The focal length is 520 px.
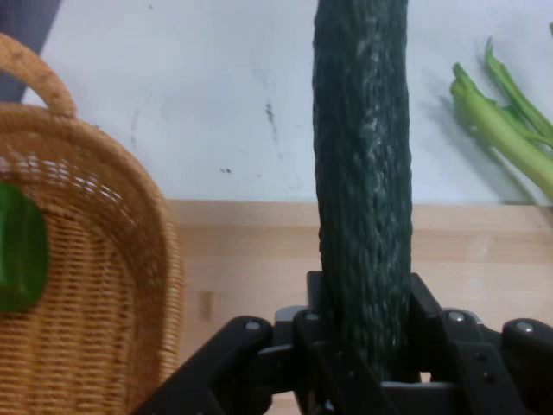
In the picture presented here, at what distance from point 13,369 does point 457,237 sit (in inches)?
12.44

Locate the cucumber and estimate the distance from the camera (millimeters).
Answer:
(363, 198), 145 millimeters

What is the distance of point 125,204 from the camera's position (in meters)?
0.35

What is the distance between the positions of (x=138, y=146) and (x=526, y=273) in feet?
1.01

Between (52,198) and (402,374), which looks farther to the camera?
(52,198)

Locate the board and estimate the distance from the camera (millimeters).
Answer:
[241, 268], 381 millimeters

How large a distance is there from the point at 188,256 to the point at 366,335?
256mm

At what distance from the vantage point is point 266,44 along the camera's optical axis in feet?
1.52

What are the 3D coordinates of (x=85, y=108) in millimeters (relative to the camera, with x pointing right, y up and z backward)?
(-162, 83, -444)

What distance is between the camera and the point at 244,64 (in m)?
0.46

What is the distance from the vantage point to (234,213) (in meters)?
0.40

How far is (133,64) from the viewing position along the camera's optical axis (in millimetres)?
460

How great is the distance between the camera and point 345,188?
5.79 inches

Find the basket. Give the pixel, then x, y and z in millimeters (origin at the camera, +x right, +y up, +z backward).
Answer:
[96, 286], at (-123, -54, -359)

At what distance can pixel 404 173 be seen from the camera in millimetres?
152

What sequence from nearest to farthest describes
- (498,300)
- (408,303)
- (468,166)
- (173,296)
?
(408,303), (173,296), (498,300), (468,166)

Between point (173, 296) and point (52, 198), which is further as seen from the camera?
point (52, 198)

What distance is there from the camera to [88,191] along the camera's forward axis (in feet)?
1.21

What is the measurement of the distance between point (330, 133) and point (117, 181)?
0.23 meters

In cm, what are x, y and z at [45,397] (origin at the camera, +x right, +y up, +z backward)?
(-14.6, -12.0, -33.2)
